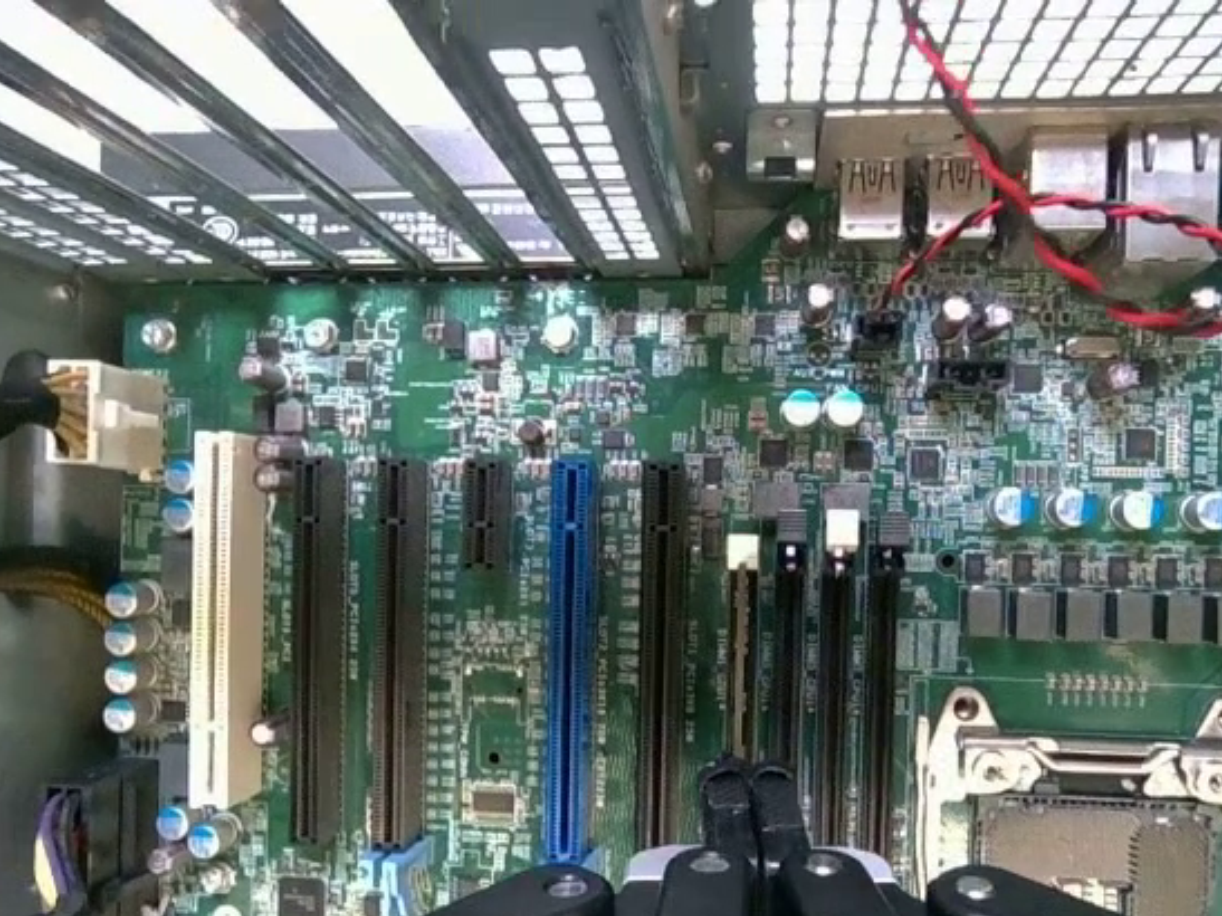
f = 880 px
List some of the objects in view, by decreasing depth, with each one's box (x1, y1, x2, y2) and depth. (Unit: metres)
1. blue and silver capacitor: [103, 579, 163, 619]; 0.207 m
2. blue and silver capacitor: [103, 617, 161, 657]; 0.206 m
3. blue and silver capacitor: [188, 811, 241, 860]; 0.206 m
4. black expansion slot: [290, 458, 349, 845]; 0.204 m
5. black expansion slot: [371, 460, 431, 851]; 0.201 m
6. white expansion slot: [188, 431, 268, 807]; 0.198 m
7. blue expansion slot: [545, 458, 596, 862]; 0.197 m
8. white power connector: [47, 360, 168, 474]; 0.196 m
9. black expansion slot: [460, 458, 514, 570]; 0.196 m
10. black memory slot: [766, 543, 806, 766]; 0.195 m
11. black memory slot: [811, 563, 853, 845]; 0.195 m
12. black expansion slot: [637, 460, 688, 849]; 0.194 m
13. black memory slot: [860, 547, 903, 856]; 0.192 m
14. blue and silver capacitor: [985, 485, 1034, 529]; 0.186 m
15. blue and silver capacitor: [1043, 487, 1097, 532]; 0.185 m

